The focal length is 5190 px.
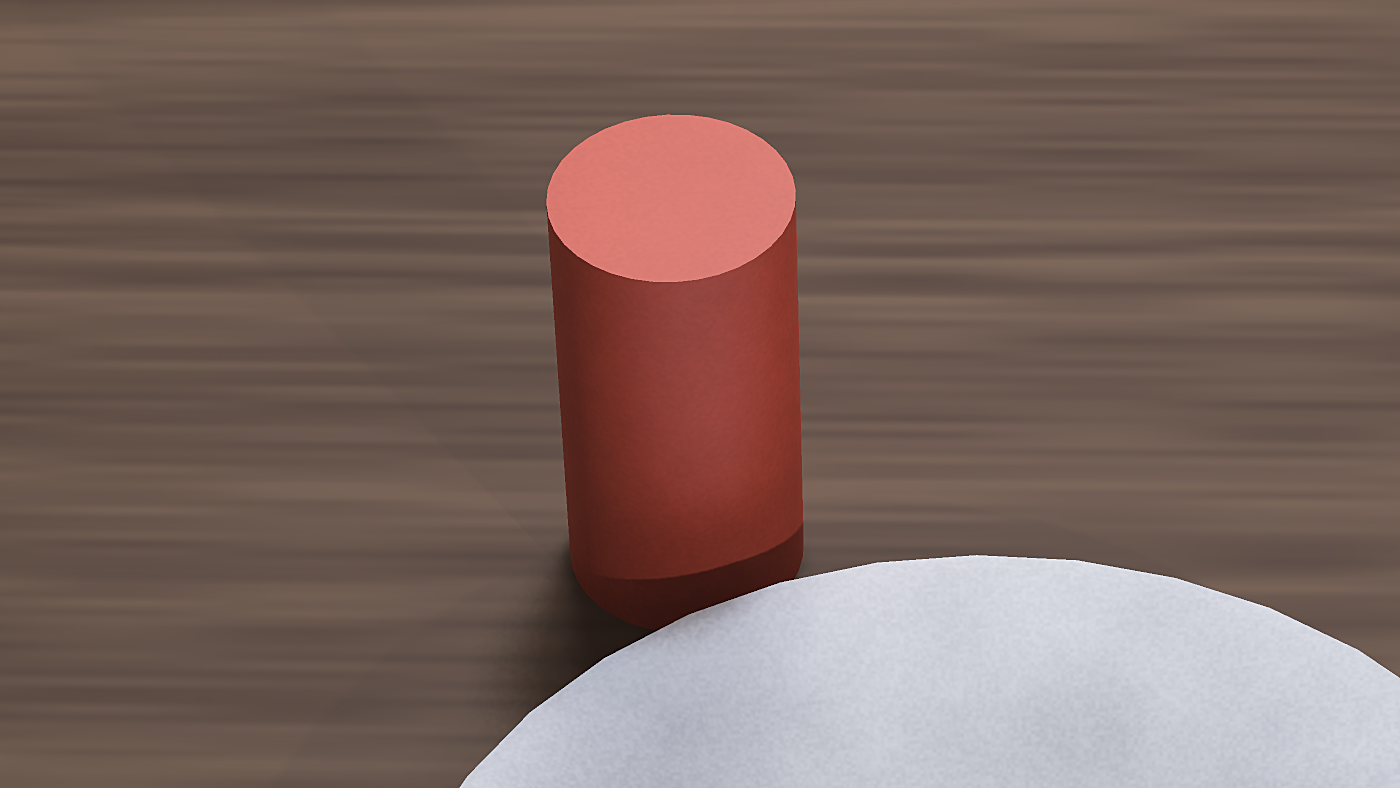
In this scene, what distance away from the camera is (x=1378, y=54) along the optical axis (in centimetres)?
78.3

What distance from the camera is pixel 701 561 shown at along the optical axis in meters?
0.693

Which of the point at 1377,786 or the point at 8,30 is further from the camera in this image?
the point at 8,30

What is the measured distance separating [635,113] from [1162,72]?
0.262ft

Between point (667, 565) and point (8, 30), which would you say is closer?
point (667, 565)

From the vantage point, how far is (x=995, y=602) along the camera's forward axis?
68.2 centimetres

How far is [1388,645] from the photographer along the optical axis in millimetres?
697

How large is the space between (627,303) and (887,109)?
127 mm

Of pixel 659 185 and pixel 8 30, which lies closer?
pixel 659 185

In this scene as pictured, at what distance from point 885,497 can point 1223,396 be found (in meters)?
0.052

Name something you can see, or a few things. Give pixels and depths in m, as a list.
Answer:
- cylinder [677, 365]: 0.667 m

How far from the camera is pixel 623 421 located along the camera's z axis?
676 mm

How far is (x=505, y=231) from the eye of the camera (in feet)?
2.496

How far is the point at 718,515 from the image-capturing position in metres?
0.687

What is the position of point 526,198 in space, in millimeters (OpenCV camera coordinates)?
(-26, -29, 766)

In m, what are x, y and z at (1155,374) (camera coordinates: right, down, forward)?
(0.065, -0.003, 0.735)

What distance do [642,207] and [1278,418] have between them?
111 mm

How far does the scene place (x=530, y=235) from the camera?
29.92 inches
